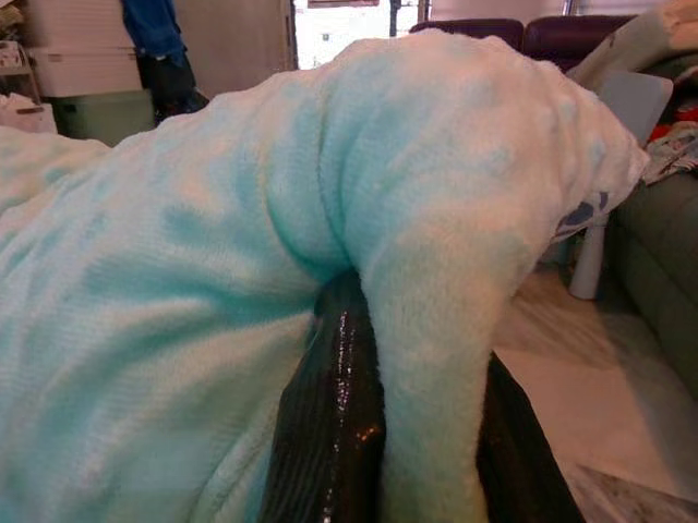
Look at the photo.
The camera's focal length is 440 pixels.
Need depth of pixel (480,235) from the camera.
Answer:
Depth: 6.5 centimetres.
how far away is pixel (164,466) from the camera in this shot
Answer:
Around 7.9 centimetres.
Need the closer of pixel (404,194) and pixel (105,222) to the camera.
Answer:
Pixel (404,194) is in front.
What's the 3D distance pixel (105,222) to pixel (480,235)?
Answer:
8.2 centimetres
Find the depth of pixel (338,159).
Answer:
9.2 centimetres or so.
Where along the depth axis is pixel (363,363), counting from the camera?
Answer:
Pixel (363,363) sits about 6.5 centimetres away.
